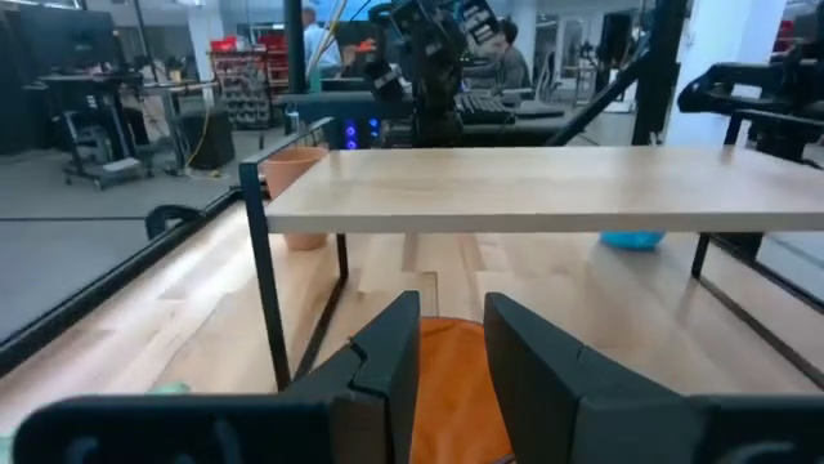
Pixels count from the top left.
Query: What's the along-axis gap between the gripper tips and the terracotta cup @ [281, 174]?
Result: 40.8 centimeters
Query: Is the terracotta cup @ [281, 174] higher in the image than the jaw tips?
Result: yes
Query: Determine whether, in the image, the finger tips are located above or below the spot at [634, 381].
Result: above
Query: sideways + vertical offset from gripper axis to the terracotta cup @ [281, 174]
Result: left: 17.6 centimeters; down: 4.8 centimeters
